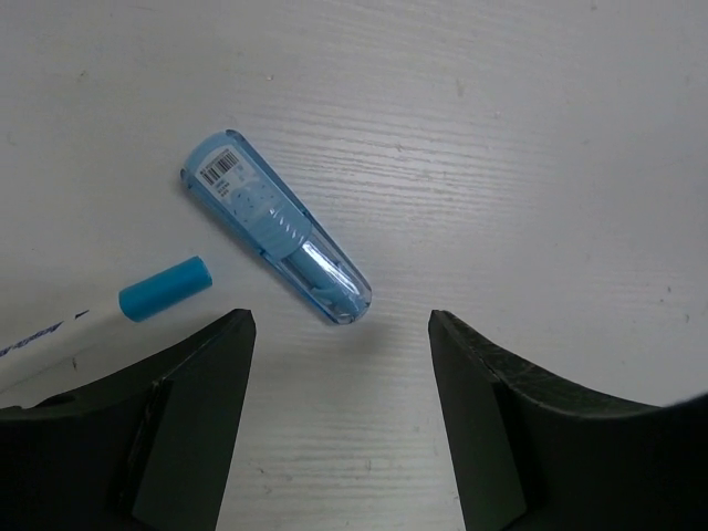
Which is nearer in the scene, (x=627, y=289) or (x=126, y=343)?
(x=126, y=343)

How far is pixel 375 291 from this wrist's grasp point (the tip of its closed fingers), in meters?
0.031

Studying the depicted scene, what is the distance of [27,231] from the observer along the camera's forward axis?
0.146 m

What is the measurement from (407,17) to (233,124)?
0.083 m

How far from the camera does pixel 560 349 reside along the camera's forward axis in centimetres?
19.7

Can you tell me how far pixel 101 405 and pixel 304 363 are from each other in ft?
0.342

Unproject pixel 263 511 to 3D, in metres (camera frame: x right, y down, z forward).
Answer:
(-0.037, 0.095, 0.170)

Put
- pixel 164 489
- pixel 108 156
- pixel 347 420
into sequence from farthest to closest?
pixel 347 420, pixel 108 156, pixel 164 489

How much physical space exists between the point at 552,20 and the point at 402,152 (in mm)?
93

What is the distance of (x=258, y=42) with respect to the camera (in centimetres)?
16.1

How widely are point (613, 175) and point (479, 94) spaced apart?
0.076 meters

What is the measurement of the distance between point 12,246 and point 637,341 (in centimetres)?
26.4

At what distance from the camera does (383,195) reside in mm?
175

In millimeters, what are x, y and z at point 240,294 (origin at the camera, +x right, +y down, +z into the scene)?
(-44, 9, 164)

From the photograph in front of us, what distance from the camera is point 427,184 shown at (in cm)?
17.9

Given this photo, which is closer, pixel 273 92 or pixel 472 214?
pixel 273 92

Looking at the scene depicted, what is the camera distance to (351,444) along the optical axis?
177mm

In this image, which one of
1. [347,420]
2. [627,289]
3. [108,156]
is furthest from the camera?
[627,289]

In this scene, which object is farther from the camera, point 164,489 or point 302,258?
point 302,258

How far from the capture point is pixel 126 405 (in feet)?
0.232

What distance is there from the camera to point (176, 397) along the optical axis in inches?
3.43

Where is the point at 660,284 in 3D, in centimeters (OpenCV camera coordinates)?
(14.8, 0.6, 20.9)

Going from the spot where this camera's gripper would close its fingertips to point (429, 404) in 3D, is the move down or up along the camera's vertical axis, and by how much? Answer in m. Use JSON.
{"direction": "down", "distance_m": 0.040}

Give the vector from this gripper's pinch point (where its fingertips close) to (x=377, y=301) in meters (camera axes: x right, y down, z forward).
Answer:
(0.014, -0.004, 0.027)

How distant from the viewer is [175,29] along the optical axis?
154 millimetres

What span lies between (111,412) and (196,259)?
9.5 cm

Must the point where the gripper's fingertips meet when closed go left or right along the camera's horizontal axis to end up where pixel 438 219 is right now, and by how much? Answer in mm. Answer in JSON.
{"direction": "right", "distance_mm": 40}
